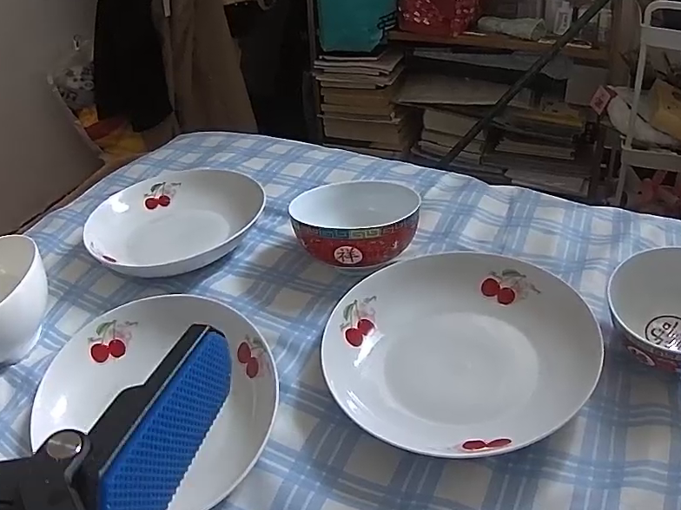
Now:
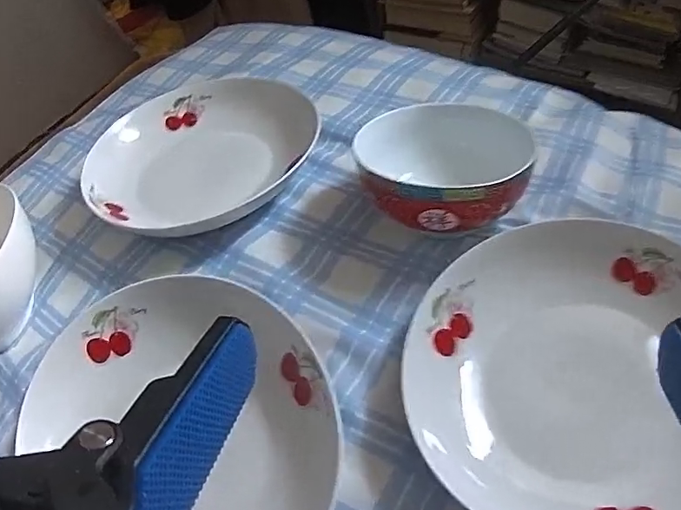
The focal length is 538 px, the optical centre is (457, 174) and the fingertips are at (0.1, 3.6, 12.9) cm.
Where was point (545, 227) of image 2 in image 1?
[428, 259]
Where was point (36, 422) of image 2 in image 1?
[49, 402]
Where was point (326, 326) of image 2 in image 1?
[270, 330]
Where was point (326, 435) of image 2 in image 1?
[267, 393]
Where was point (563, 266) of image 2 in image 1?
[443, 286]
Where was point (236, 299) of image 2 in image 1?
[207, 308]
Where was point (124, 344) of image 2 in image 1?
[120, 349]
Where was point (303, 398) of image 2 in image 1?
[253, 373]
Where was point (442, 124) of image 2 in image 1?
[353, 192]
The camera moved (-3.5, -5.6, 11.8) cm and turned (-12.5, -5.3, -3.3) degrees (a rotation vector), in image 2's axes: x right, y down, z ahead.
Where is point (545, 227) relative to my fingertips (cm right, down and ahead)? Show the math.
Match in image 1: (428, 259)
Lens distortion: small
Corrected for the turn = (428, 259) rotated by (12.5, 5.3, 3.3) degrees = (477, 140)
Parallax in y = 140 − 227 = -87 px
Pixels from centre = 140 − 174 = -34 px
Depth = (focal length × move down − pixels from centre × move ahead) ÷ parallax = (538 × (-5.6) − (-34) × 11.8) ÷ (-87) = (-3012.8 − (-401.2)) ÷ (-87) = -2611.6 ÷ (-87) = 30.0 cm
Right of the camera = (x − centre x) × depth ÷ focal length = (545 − 457) × 30.0 ÷ 538 = 4.9 cm
Down from the camera = (y − centre y) × depth ÷ focal length = (227 − 174) × 30.0 ÷ 538 = 3.0 cm
From the fingertips = (right, down, depth) − fingertips = (4.9, 3.0, 30.0) − (0.1, 3.6, 12.9) = (4.8, -0.6, 17.1) cm
Between the fingers? no
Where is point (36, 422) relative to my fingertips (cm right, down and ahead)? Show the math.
Match in image 1: (49, 402)
Lens distortion: too large to triangulate
Estimated depth ≈ 19.2 cm
Right of the camera ≈ -21.9 cm
Down from the camera ≈ 13.0 cm
From the fingertips = (right, down, depth) − fingertips = (-21.9, 13.0, 19.2) − (0.1, 3.6, 12.9) = (-22.0, 9.4, 6.3) cm
Between the fingers? no
